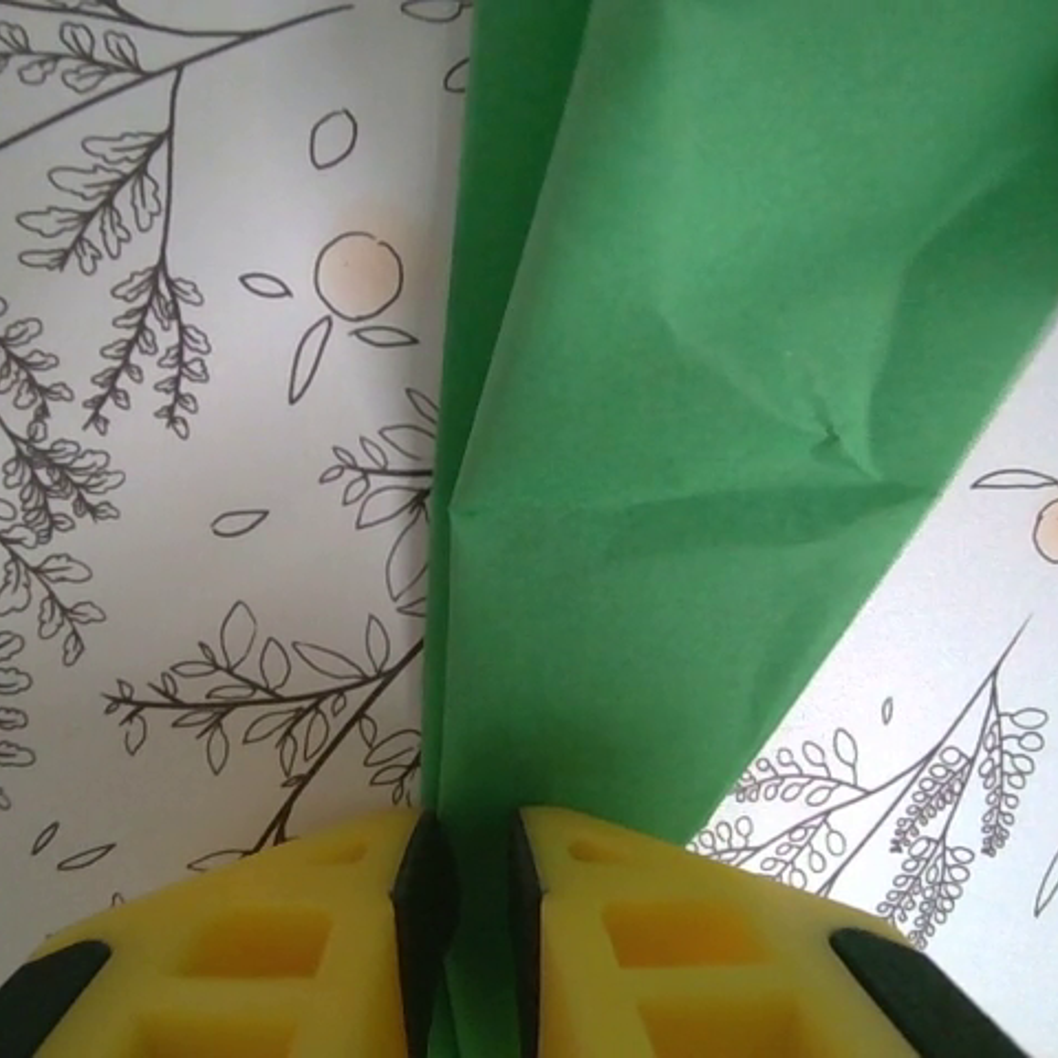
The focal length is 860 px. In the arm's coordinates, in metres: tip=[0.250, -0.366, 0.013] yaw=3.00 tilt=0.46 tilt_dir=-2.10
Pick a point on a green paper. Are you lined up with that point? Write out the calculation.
Green paper: pixel (748, 303)
Where the gripper would land: (467, 844)
Error right in the image ≈ 0.030 m
Error up in the image ≈ 0.058 m
Image right, in the arm's axes = (cos(yaw), sin(yaw)) = (cos(3.00), sin(3.00)) = (-0.990, 0.141)
Image up, in the arm's axes = (-sin(yaw), cos(yaw)) = (-0.141, -0.990)
Move = error right · image right + error up · image up = 0.030 · (-0.990, 0.141) + 0.058 · (-0.141, -0.990) = (-0.038, -0.053) m
Goal = tip + move = (0.250, -0.366) + (-0.038, -0.053) = (0.212, -0.419) m
Length of the move = √((-0.038)² + (-0.053)²) = 0.065 m
Lined up (within 0.02 m)? 0.065 ≥ 0.02, so no
